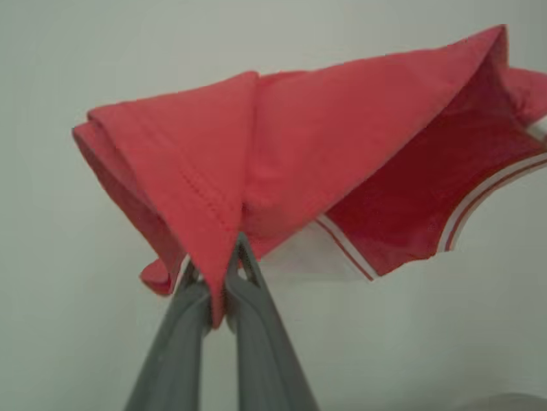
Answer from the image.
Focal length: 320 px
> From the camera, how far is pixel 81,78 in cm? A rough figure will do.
33
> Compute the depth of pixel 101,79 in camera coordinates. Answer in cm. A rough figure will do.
34
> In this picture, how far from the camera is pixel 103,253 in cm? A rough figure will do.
33
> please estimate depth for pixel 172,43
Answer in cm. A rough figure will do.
36
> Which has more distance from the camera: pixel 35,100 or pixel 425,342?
pixel 425,342
